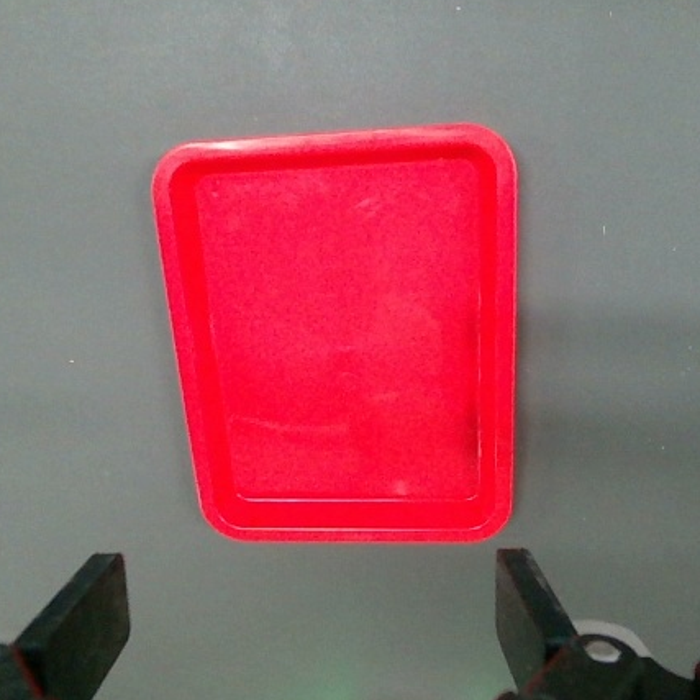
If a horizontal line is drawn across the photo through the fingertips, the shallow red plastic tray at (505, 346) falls above it.
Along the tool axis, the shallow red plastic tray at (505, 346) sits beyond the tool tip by 12.8in.
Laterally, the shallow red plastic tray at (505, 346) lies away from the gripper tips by 4.9in right.
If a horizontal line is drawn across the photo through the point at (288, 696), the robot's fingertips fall above it.
